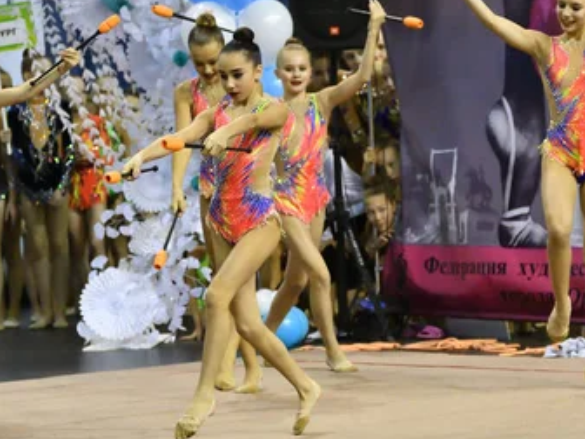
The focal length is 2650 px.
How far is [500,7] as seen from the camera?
47.3 feet

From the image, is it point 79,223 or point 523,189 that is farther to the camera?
point 79,223

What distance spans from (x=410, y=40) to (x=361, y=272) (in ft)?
4.41

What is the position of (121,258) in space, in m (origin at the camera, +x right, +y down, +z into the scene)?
(-1.09, 0.25, 16.80)

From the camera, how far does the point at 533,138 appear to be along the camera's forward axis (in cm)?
1429

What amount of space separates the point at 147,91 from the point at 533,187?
8.20 feet

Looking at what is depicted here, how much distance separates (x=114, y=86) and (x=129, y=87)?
1695 millimetres

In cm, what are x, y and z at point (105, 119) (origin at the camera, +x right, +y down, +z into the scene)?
(-113, -61, 1606)

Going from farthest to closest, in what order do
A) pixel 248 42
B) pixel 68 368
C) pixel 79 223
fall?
pixel 79 223
pixel 68 368
pixel 248 42

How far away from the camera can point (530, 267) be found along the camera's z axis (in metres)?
14.4

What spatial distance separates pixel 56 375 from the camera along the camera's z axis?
44.6ft

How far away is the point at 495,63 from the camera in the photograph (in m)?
14.5

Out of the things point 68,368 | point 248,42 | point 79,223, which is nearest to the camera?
point 248,42

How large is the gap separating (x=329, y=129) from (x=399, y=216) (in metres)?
0.65

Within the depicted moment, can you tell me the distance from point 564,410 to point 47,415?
85.1 inches

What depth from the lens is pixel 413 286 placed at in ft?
49.4

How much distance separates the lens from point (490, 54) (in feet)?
47.8

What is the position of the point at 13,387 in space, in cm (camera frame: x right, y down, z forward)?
(-133, 80, 1266)

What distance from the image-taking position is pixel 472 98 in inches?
577

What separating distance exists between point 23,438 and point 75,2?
5.62 meters

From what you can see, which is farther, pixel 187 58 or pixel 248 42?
pixel 187 58

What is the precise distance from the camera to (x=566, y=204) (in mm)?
11202
